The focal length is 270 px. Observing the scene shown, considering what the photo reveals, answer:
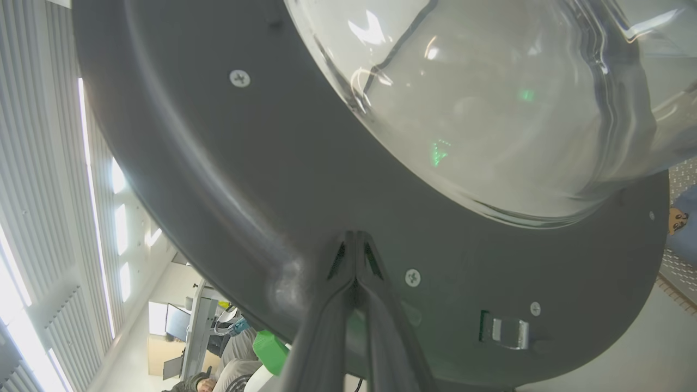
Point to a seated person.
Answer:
(203, 380)

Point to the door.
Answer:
[262, 179]

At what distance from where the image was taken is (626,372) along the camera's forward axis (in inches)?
15.76

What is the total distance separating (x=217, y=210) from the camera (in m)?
0.110

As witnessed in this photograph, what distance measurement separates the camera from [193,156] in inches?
4.38
